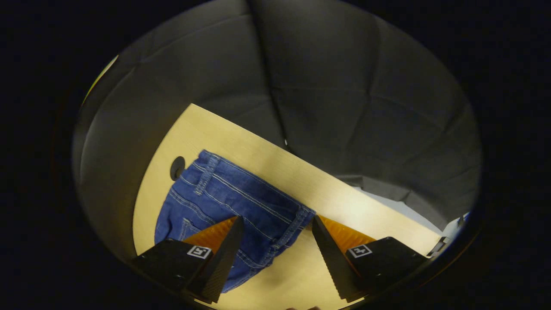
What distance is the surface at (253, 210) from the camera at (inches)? It's about 5.7 in away.
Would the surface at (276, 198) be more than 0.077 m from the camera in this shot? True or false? True.
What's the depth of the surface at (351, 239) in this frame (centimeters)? Looks like 7.7 cm.
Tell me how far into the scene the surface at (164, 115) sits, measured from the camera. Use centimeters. It's 20.4 cm away.
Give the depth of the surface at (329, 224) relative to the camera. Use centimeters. Close to 11.2 cm.
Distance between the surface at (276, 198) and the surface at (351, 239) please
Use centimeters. Approximately 9.3 cm.
